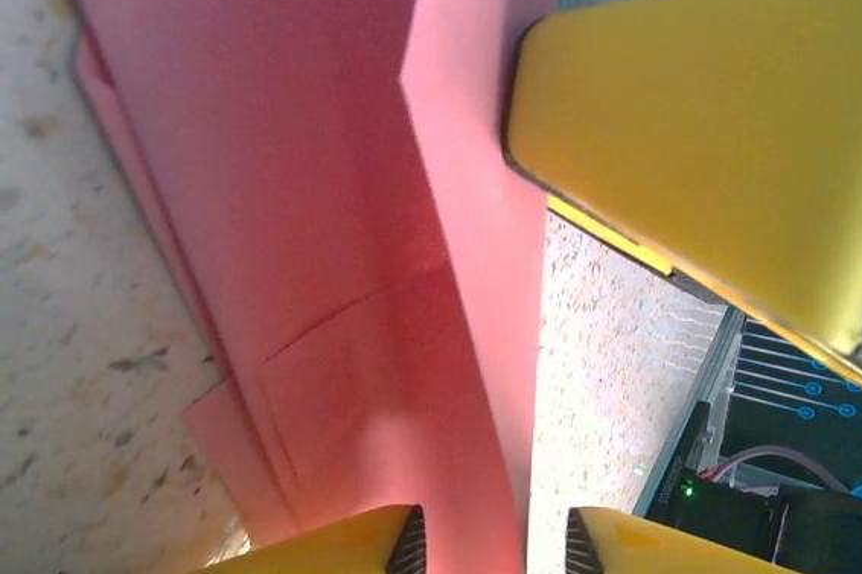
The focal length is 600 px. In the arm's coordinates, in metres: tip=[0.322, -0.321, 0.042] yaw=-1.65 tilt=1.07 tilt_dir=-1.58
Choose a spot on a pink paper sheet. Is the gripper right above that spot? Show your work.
Pink paper sheet: pixel (299, 108)
Going straight down, the gripper lands at: (375, 485)
Gap right in the picture ≈ -0.005 m
Gap up in the picture ≈ 0.064 m
Picture right, in the arm's axes = (cos(yaw), sin(yaw)) = (cos(-1.65), sin(-1.65)) = (-0.079, -0.997)
Picture up, in the arm's axes = (-sin(yaw), cos(yaw)) = (0.997, -0.079)
Move = gap right × picture right + gap up × picture up = -0.005 × (-0.079, -0.997) + 0.064 × (0.997, -0.079) = (0.064, 0.000) m
Target = tip + move = (0.322, -0.321) + (0.064, 0.000) = (0.386, -0.321) m
Length of the move = √(0.064² + 0.000²) = 0.064 m
Lined up (within 0.02 m)? 0.064 ≥ 0.02, so no
